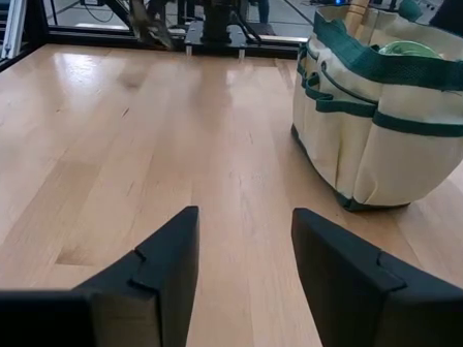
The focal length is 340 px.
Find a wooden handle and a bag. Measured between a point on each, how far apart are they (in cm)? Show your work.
Wooden handle: at (355, 18), depth ≈ 32.5 cm
Bag: at (389, 119), depth ≈ 24.5 cm
Offset across the image ≈ 11.1 cm
Depth offset = 32.5 − 24.5 = 8.0 cm
Straight-line distance = √(offset across the image² + depth offset²) = √(11.1² + 8.0²) = 13.7 cm
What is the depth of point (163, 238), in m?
0.08
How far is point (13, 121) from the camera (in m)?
0.41
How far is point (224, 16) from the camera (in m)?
0.66
